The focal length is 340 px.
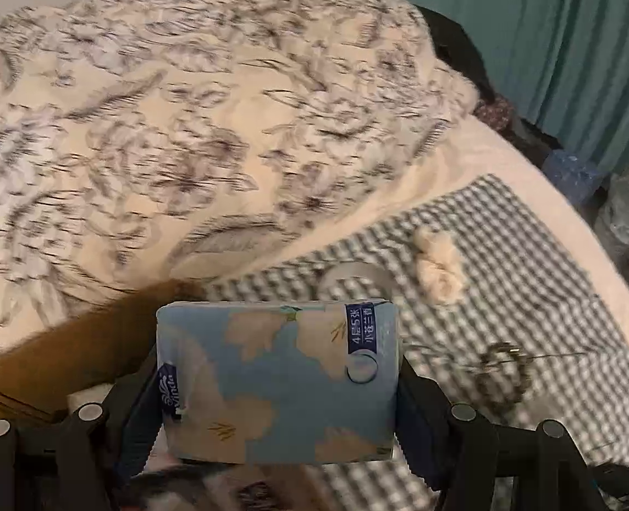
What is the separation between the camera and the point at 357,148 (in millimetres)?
385

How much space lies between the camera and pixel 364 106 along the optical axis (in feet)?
1.269

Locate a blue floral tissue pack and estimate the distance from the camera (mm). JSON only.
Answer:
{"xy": [281, 379], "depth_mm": 90}

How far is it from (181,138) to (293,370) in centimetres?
29.1

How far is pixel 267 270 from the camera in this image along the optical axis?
0.374 m

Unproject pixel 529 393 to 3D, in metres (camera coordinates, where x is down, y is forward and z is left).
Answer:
(0.168, 0.331, -0.271)

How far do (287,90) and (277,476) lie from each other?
0.399 meters

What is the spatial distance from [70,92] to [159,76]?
4.19 inches

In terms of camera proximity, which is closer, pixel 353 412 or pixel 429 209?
pixel 353 412

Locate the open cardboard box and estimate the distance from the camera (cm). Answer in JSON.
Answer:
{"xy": [69, 355], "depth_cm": 21.9}

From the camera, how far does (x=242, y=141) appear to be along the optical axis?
32.8 cm

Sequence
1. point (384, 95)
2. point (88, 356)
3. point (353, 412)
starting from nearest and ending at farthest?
point (353, 412), point (88, 356), point (384, 95)

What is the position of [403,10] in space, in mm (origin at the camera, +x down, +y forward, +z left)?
(-429, 467, -170)

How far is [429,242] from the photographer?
42.4cm

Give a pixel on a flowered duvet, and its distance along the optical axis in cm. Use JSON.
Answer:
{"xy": [152, 146], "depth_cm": 29.6}

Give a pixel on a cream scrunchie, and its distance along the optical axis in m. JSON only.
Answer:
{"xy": [440, 261], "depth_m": 0.425}

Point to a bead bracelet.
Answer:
(503,374)

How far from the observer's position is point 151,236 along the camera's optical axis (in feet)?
0.983

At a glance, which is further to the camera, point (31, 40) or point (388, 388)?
point (31, 40)

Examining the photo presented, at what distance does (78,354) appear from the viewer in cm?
22.5

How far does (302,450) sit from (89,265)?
291mm

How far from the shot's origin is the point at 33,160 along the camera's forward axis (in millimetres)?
256
